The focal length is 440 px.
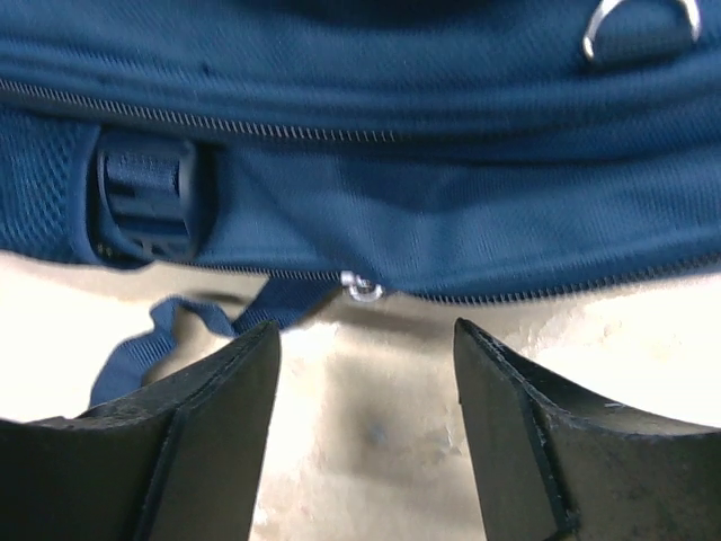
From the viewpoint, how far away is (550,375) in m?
0.096

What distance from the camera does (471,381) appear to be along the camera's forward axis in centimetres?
12.5

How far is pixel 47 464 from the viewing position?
4.7 cm

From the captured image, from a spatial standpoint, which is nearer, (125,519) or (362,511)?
(125,519)

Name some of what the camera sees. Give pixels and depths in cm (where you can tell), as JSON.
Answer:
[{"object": "buckle", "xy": [141, 203]}, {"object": "loose strap", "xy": [147, 344], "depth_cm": 18.9}, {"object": "small metal zip slider", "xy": [363, 286]}]

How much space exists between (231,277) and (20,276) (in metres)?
0.108

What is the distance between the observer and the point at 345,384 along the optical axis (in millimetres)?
182

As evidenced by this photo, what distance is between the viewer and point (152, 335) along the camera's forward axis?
189 mm

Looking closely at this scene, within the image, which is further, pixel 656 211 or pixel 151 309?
pixel 151 309

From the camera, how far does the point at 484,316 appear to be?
0.584ft

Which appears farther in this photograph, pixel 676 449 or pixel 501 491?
pixel 501 491

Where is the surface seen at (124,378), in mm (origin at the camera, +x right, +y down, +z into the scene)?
(-105, 43, 187)

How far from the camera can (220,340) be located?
193mm

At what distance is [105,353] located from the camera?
0.651 ft

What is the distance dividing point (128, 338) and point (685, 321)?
0.227 metres

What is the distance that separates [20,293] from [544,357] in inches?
9.42

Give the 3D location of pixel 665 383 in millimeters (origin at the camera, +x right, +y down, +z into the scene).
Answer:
(111, 40, 165)

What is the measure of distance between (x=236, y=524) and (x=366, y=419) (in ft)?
0.267
